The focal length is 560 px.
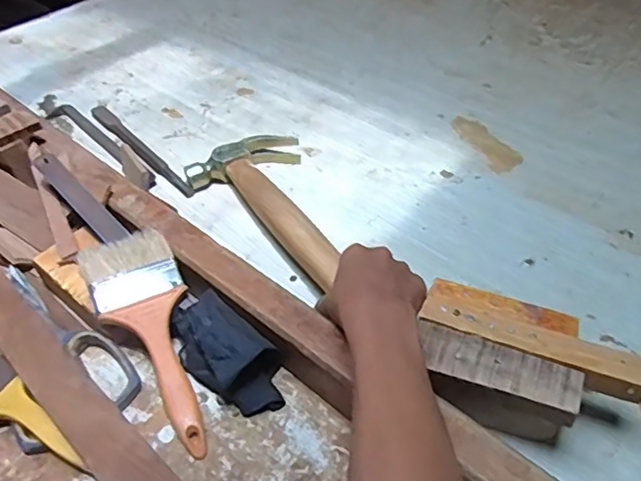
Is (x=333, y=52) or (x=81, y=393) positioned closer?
(x=81, y=393)

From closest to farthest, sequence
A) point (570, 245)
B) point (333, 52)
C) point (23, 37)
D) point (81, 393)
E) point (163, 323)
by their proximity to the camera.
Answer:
point (81, 393)
point (163, 323)
point (570, 245)
point (333, 52)
point (23, 37)

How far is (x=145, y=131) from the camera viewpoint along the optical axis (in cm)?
70.2

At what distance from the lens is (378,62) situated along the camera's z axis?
79.4cm

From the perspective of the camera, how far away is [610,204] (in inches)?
22.36

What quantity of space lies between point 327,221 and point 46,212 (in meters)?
0.261

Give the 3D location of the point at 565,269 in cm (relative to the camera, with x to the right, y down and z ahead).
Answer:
(22.1, 2.6, 50.9)

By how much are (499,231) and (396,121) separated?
0.706 feet

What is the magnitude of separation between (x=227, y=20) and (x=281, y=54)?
156 millimetres

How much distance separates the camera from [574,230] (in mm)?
543

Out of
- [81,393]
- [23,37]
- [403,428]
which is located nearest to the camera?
[403,428]

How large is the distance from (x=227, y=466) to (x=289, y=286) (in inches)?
6.69

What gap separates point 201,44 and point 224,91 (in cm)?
15.0

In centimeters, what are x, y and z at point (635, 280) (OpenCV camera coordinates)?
(27.7, 3.6, 49.8)

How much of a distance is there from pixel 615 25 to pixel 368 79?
0.411 m

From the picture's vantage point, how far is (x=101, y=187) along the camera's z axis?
0.539 m

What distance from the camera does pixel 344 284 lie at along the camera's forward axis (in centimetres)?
40.1

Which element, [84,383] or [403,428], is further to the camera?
[84,383]

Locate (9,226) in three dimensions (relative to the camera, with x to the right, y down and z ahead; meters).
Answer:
(-0.303, -0.014, 0.550)

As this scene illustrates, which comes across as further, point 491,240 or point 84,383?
point 491,240

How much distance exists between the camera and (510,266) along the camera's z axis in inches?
20.30

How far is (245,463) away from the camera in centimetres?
38.9

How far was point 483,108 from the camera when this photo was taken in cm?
70.7
